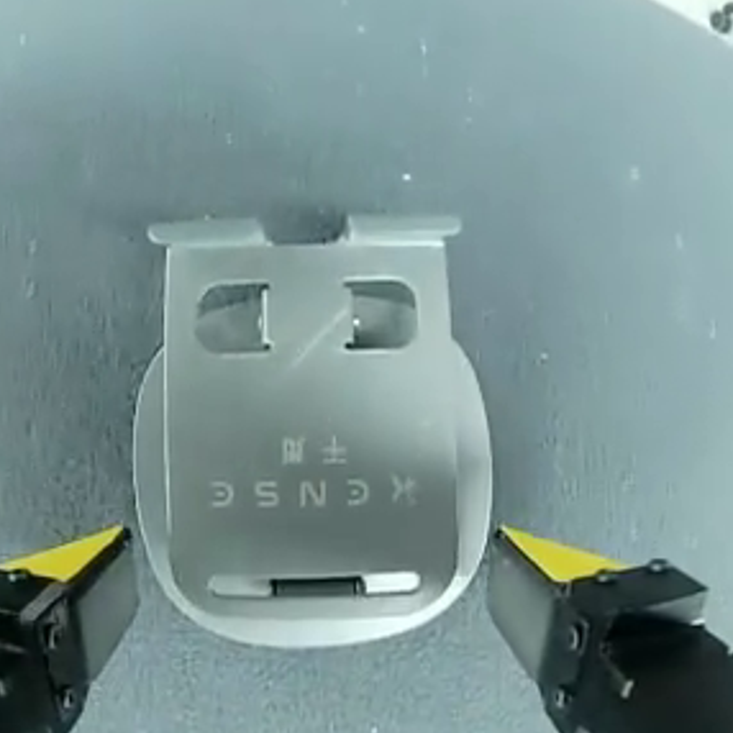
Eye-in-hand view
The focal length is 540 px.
**Question:** Tell me the width of the metal phone stand at 306,411 in the real world.
(A) 17 centimeters (B) 9 centimeters (C) 34 centimeters (D) 4 centimeters
**Answer:** B

**Question:** Say the depth of the metal phone stand at 306,411.
(A) 18 centimeters (B) 11 centimeters (C) 29 centimeters
**Answer:** B

**Question:** Tell me the distance from the viewpoint to the dark table at 698,306.
(A) 19 centimeters (B) 9 centimeters (C) 27 centimeters (D) 13 centimeters
**Answer:** D

